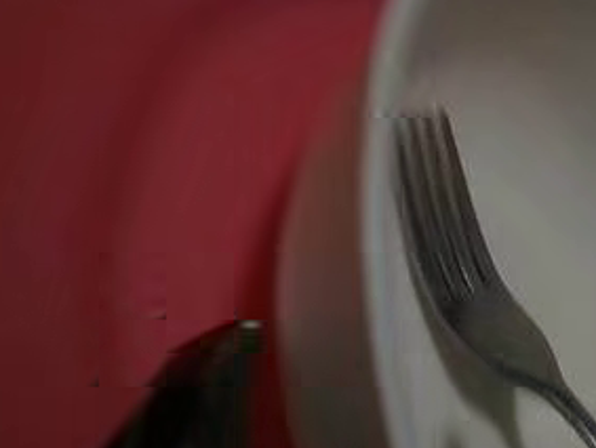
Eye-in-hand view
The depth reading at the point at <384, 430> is 102 mm.
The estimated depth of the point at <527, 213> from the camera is 192 mm.
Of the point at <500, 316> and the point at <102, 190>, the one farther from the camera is the point at <500, 316>.
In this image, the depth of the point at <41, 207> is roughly 128 mm.
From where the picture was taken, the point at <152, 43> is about 151 mm away.
